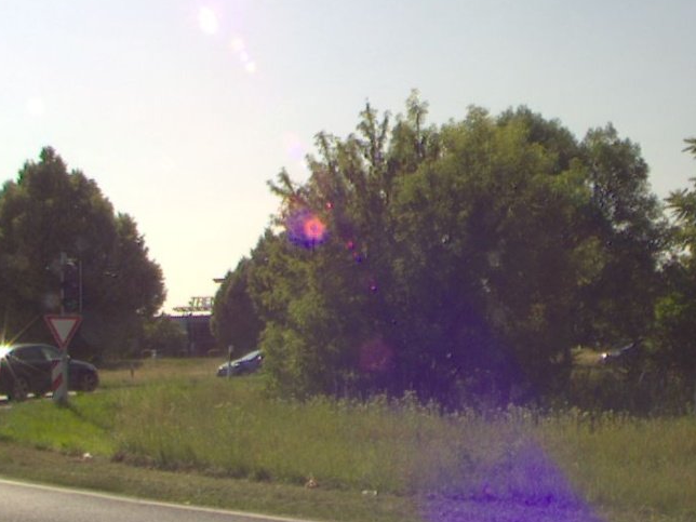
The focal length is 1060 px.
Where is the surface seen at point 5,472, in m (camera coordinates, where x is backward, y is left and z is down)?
(-13.92, 4.45, 2.67)

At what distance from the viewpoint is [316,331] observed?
79.4 ft

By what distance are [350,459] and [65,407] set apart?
11.5 metres

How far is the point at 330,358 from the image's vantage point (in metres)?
24.4

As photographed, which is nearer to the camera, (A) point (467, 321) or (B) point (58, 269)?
(A) point (467, 321)

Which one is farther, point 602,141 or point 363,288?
point 602,141

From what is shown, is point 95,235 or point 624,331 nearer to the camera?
point 624,331

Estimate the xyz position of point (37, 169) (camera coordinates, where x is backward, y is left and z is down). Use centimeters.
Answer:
(-5058, 1433, -401)

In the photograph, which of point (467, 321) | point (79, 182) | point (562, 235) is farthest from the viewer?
point (79, 182)

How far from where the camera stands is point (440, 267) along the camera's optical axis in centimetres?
2389

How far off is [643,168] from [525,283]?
9360 millimetres

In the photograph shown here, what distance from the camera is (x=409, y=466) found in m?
12.7

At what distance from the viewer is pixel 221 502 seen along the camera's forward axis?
35.7 ft

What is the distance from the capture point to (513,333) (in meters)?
27.0

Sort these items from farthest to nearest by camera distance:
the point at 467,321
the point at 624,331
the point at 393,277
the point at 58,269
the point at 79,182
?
1. the point at 79,182
2. the point at 58,269
3. the point at 624,331
4. the point at 467,321
5. the point at 393,277

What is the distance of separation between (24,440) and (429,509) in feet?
30.7

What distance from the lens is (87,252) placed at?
161 ft

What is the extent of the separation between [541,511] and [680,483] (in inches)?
67.1

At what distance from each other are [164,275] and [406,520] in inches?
1779

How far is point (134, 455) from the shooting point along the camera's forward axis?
14.9 metres

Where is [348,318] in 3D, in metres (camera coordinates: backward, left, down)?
(-23.88, -0.05, 1.24)

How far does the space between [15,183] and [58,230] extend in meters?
4.60

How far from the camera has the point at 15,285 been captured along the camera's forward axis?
159 feet
